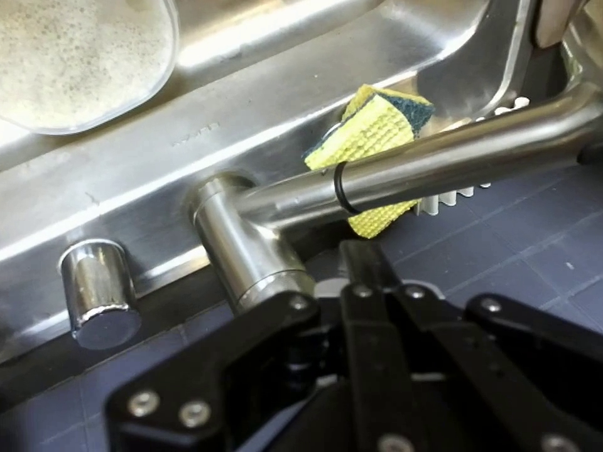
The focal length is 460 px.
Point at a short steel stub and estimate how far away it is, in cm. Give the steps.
Pixel: (98, 289)
Endpoints: (87, 240), (110, 348)
Span in the image = √((110 - 87)² + (348 - 240)²) = 110 px
Physical span ≈ 7.7 cm
Distance = focal length × physical span / span in the image = 460 × 7.7 / 110 = 32.2 cm
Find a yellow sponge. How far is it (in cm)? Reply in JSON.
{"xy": [372, 132], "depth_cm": 30.8}
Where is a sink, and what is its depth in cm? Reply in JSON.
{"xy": [256, 129], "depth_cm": 33.5}
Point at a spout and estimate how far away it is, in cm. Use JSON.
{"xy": [463, 156], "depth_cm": 20.3}
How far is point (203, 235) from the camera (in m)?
0.32
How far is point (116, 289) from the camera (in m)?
0.30
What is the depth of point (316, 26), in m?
0.40
